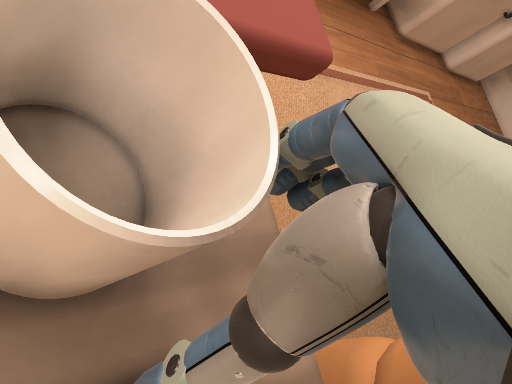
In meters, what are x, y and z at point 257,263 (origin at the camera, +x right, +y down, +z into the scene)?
(0.001, 0.040, 0.236)

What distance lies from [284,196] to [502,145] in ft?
4.486

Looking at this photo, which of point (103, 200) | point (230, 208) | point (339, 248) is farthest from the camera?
point (103, 200)

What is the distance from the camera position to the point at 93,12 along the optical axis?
13.7 centimetres

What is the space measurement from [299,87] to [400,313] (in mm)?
1741

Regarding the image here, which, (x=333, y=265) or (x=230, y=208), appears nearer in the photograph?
(x=333, y=265)

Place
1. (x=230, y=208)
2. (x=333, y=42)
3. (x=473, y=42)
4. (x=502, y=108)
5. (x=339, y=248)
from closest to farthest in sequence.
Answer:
1. (x=339, y=248)
2. (x=230, y=208)
3. (x=333, y=42)
4. (x=473, y=42)
5. (x=502, y=108)

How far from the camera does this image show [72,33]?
14.3 centimetres

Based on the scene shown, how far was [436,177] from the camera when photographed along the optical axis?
0.225 feet

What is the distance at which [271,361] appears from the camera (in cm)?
9.0

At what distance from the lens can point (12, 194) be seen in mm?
89

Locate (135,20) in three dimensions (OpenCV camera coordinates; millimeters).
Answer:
(-41, -59, 144)

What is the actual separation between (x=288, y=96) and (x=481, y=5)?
5.965 ft

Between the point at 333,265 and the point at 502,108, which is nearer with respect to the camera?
the point at 333,265

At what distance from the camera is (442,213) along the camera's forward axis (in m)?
0.063

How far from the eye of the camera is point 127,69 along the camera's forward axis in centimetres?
16.4

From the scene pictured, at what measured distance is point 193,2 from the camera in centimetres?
13.7

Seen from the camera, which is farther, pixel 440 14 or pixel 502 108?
pixel 502 108

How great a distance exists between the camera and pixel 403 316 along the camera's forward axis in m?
0.067

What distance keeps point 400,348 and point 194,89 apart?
523mm

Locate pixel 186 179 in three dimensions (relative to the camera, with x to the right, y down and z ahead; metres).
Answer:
(-0.029, -0.005, 0.172)

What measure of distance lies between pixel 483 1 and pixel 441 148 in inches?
122.99

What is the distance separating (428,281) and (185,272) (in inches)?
6.17
